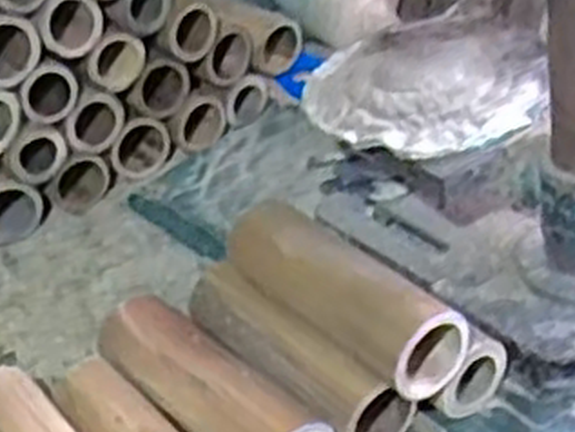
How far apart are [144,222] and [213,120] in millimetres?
133

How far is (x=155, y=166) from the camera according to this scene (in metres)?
0.976

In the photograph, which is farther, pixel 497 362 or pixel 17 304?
pixel 17 304

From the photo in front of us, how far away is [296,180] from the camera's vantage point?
0.913m

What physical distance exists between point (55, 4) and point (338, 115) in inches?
10.13

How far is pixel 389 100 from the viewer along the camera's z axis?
0.722m

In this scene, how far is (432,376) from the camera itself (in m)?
0.633

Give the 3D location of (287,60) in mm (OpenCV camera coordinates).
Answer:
(1, -147, 1024)

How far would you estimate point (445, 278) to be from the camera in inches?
28.50

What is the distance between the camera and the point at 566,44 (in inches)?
23.66

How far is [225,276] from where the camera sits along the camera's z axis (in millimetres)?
734

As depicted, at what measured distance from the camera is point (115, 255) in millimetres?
881

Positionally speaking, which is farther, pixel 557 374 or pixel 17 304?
pixel 17 304

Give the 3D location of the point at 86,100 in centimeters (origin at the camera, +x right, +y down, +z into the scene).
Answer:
(-16.4, -9.4, 89.0)

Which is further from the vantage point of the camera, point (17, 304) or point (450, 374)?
point (17, 304)

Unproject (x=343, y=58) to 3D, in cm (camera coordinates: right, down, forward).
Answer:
(4.2, -11.4, 78.6)

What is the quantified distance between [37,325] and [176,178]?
19.7 cm

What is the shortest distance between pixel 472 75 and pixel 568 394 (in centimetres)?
22.7

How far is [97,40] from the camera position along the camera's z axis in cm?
87.3

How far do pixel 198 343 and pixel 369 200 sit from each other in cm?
19.6

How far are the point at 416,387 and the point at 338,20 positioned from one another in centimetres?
46.3
